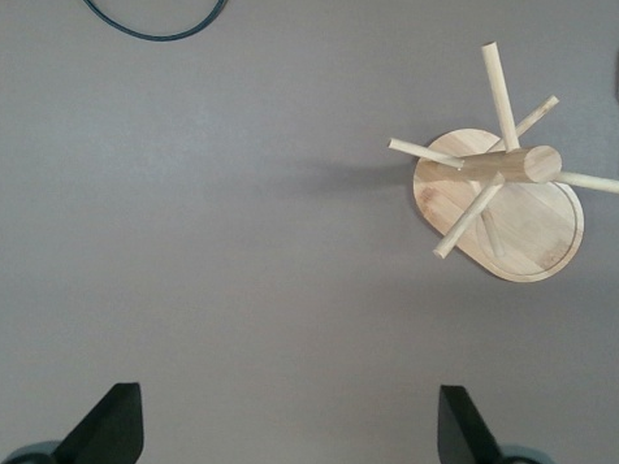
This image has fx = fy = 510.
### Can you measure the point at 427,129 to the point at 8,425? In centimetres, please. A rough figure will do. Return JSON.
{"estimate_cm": 66}

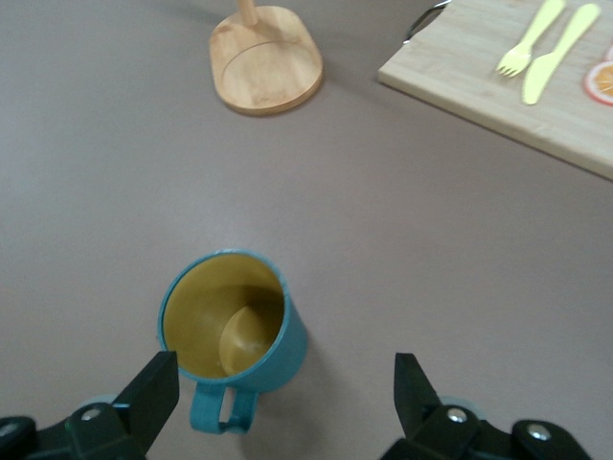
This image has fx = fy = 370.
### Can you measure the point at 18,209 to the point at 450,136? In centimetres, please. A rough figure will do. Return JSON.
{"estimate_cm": 49}

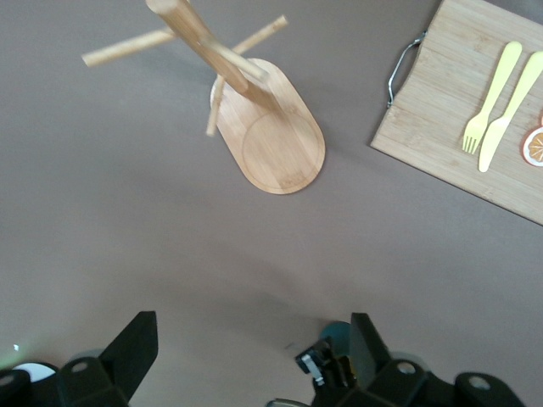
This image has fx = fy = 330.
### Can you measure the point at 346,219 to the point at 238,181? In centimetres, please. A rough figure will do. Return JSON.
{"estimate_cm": 18}

